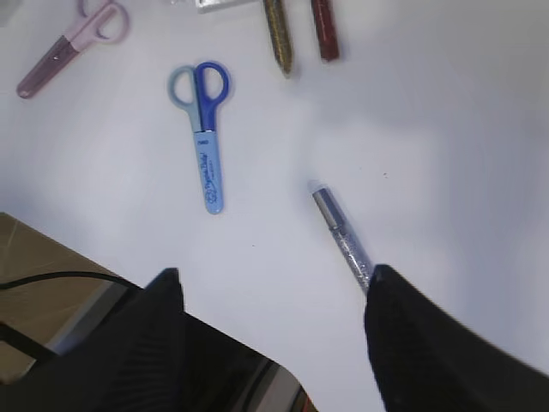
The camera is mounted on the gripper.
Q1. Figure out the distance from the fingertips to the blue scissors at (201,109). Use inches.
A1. It measures 9.7 inches.

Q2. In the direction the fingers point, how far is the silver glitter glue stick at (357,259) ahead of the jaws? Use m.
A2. About 0.170 metres.

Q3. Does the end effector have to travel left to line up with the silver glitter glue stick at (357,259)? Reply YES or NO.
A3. NO

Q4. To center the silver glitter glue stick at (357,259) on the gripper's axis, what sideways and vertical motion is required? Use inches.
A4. Go 2.7 inches to the right and 4.3 inches down.

